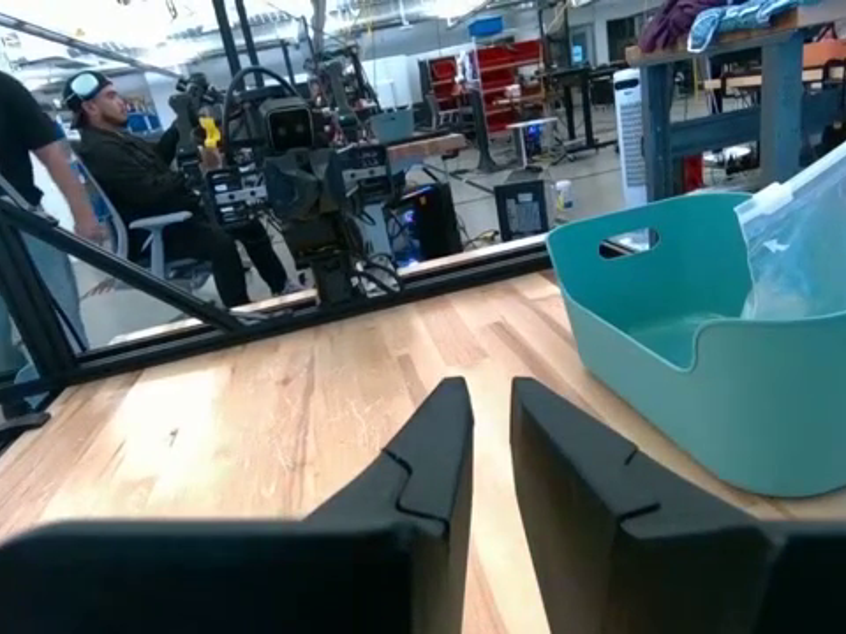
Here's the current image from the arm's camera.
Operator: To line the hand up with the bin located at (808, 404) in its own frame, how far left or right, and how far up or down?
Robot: right by 175 mm and down by 87 mm
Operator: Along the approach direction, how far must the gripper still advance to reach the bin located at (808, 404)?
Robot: around 154 mm
